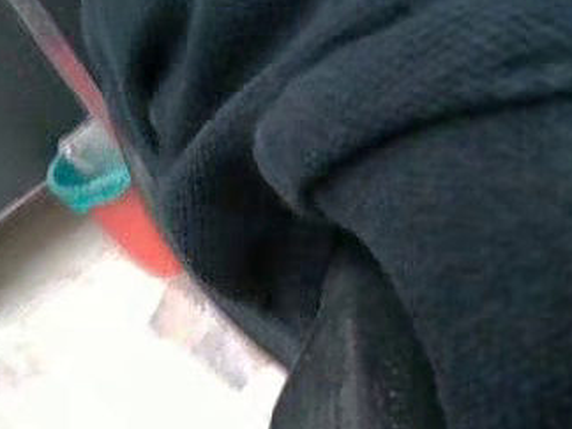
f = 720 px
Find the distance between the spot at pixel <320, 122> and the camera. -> The spot at pixel <320, 122> sits about 6 cm away.
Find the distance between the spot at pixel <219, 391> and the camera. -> The spot at pixel <219, 391> sits about 99 cm away.
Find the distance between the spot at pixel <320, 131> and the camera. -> The spot at pixel <320, 131> sits about 6 cm away.
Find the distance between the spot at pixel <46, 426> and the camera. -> The spot at pixel <46, 426> sits about 105 cm away.
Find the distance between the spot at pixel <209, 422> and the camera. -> The spot at pixel <209, 422> sits about 96 cm away.
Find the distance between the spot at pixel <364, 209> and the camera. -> The spot at pixel <364, 209> sits about 6 cm away.
